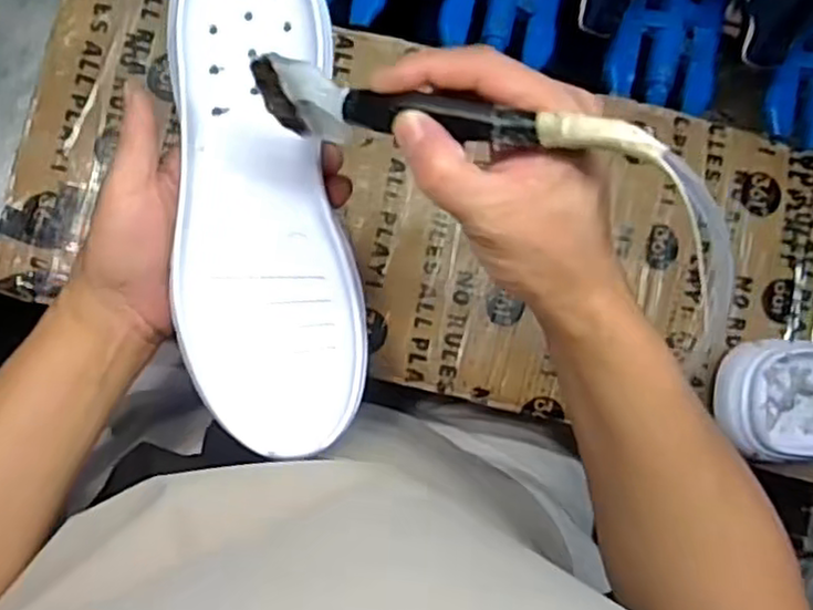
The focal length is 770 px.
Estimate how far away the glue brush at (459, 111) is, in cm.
32.0
